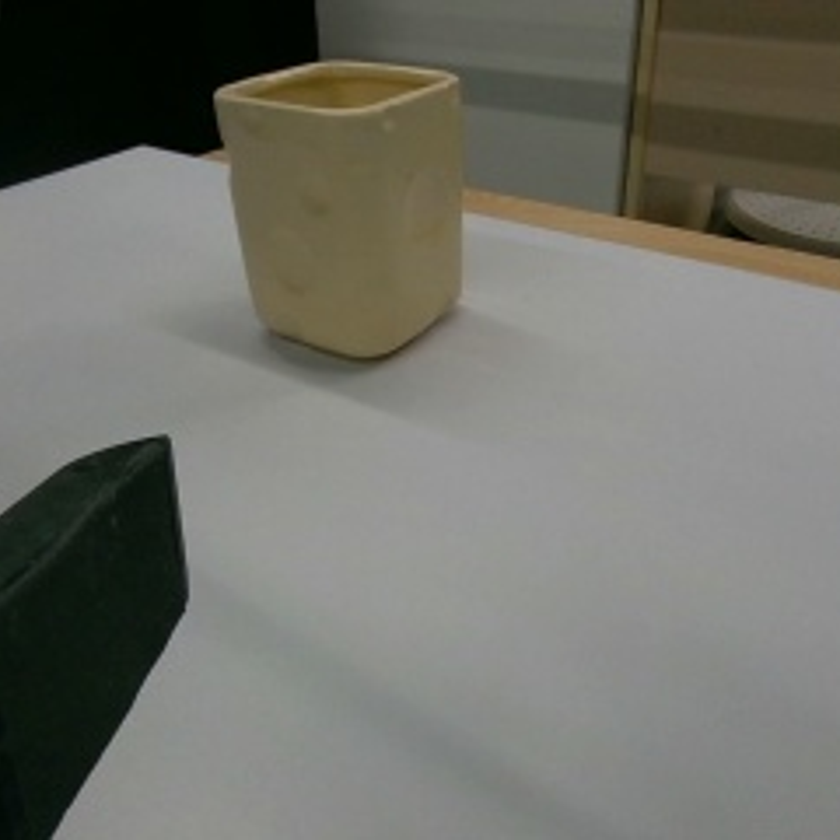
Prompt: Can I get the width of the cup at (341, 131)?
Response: About 96 millimetres

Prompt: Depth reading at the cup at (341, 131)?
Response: About 276 millimetres

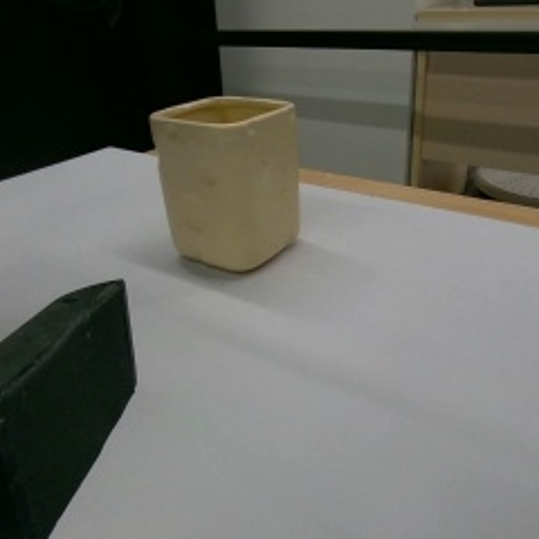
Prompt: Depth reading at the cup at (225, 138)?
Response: About 301 millimetres

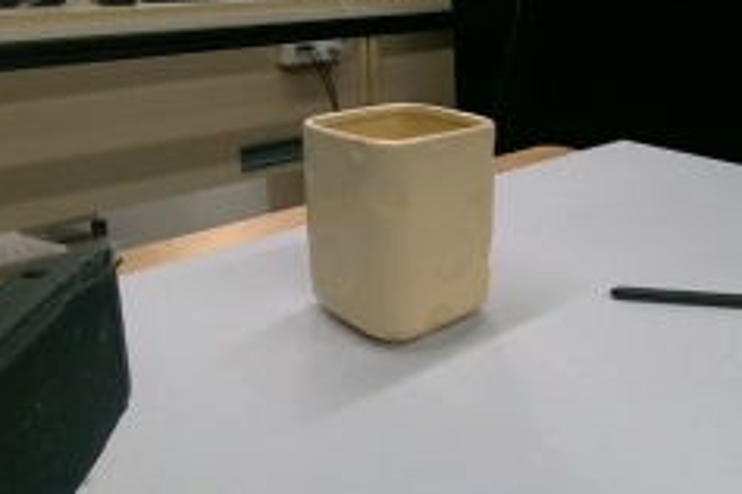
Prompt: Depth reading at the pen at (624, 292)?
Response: About 400 millimetres

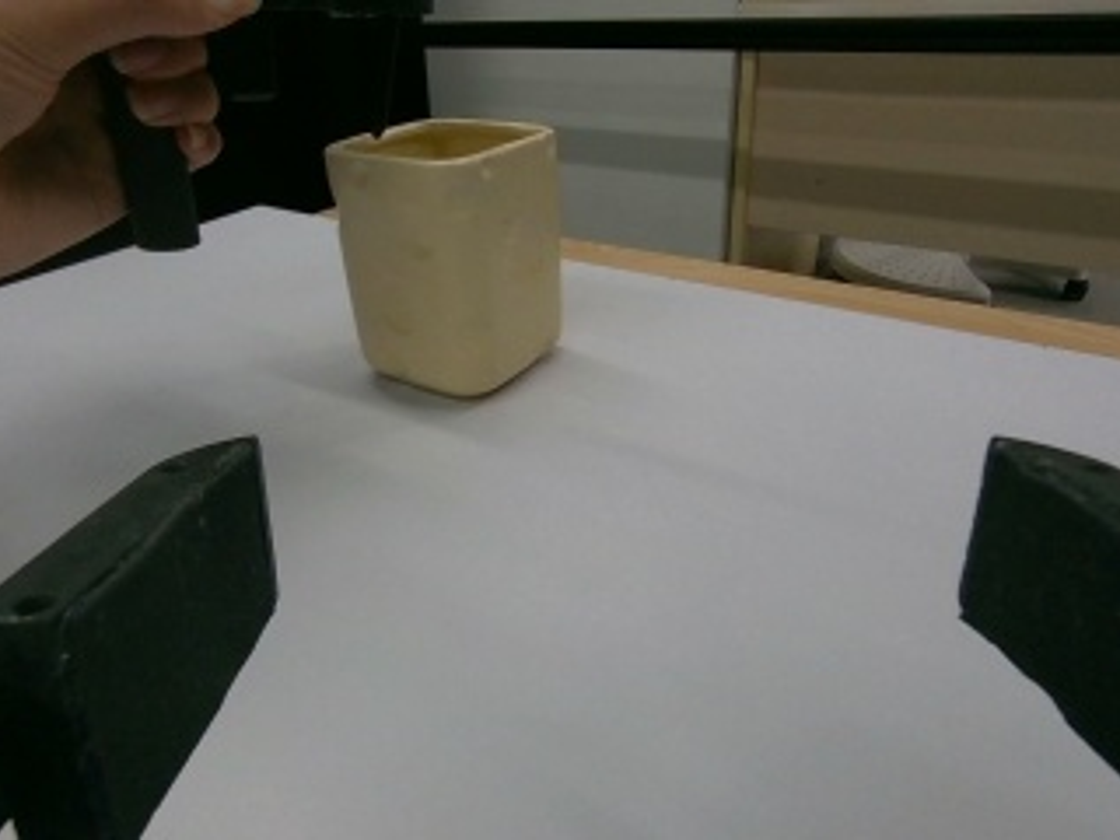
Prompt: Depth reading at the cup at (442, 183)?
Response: About 296 millimetres

